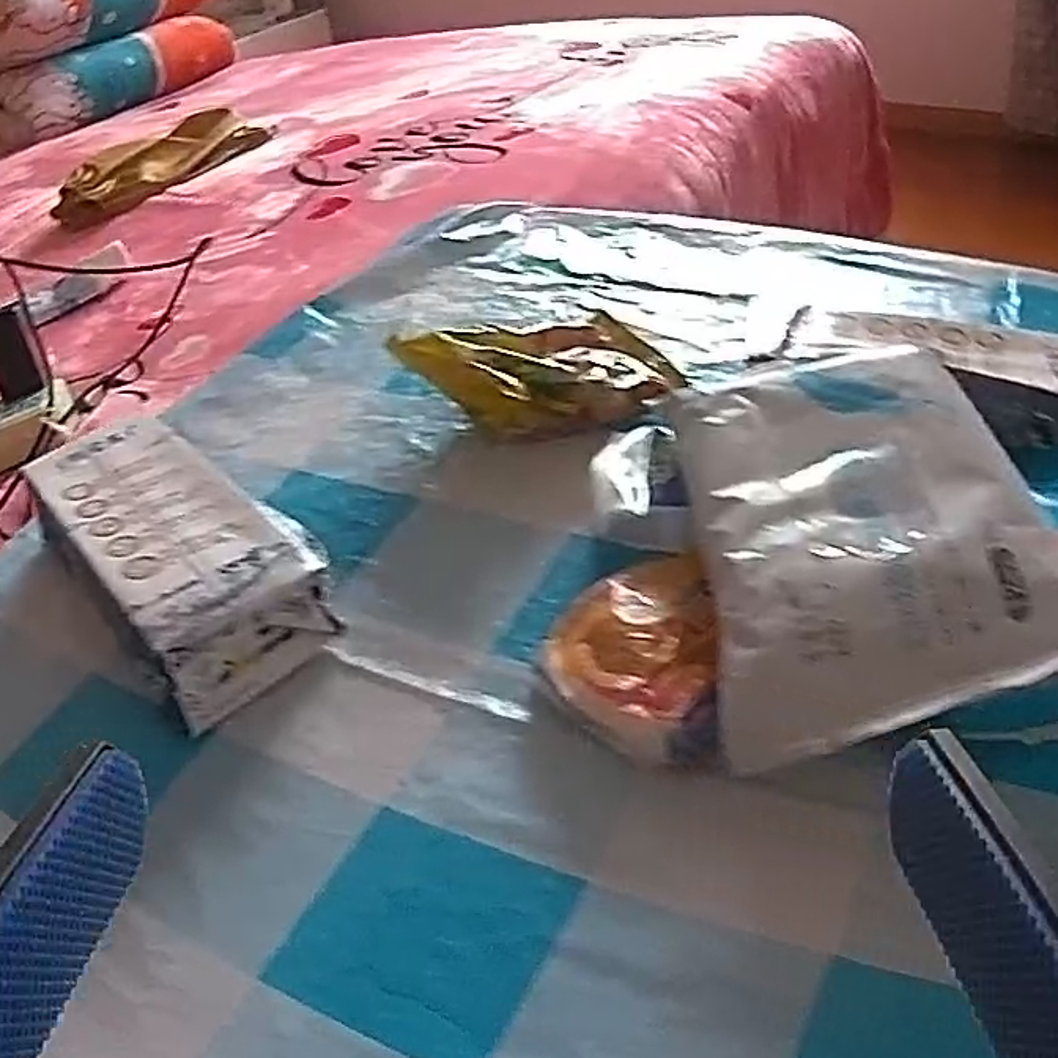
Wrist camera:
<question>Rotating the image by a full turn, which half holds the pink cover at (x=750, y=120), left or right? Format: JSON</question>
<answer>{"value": "right"}</answer>
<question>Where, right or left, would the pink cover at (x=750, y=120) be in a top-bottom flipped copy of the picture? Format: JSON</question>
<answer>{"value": "right"}</answer>
